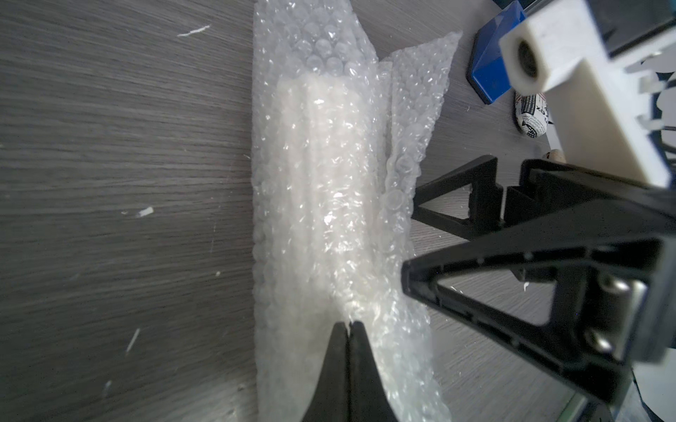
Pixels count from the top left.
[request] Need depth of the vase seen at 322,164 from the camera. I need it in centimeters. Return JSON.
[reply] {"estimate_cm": 10.4}
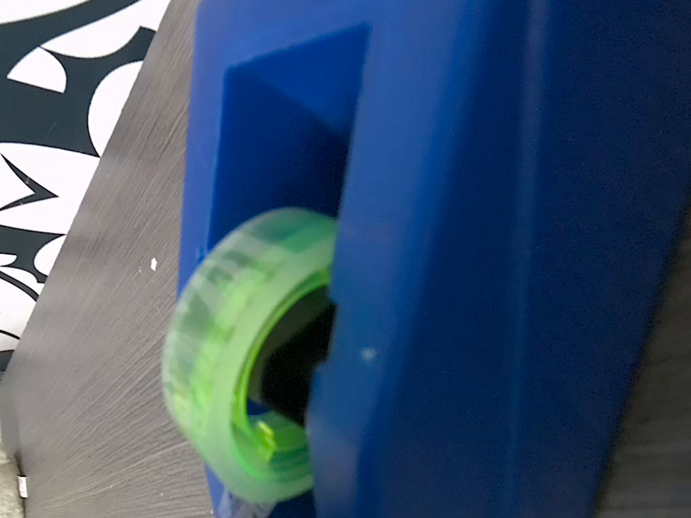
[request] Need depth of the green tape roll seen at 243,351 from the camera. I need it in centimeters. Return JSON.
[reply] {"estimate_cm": 6.0}
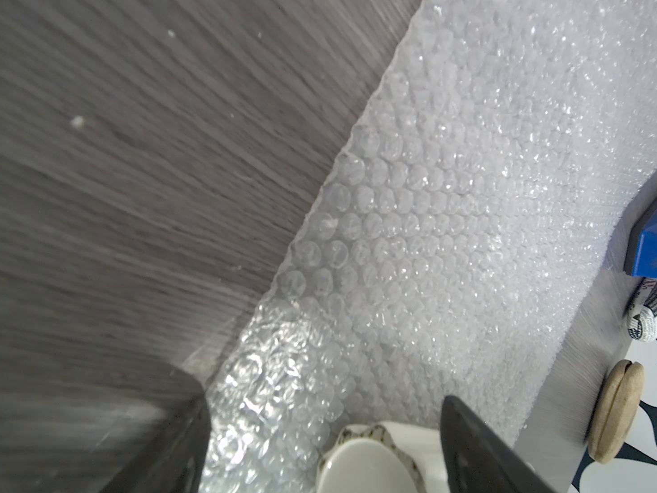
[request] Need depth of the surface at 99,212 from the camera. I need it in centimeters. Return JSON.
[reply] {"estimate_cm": 6.5}
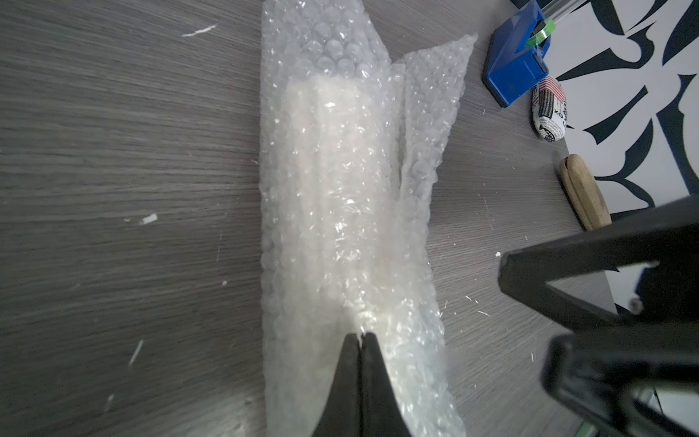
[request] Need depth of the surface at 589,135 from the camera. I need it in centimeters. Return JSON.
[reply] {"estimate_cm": 55.5}
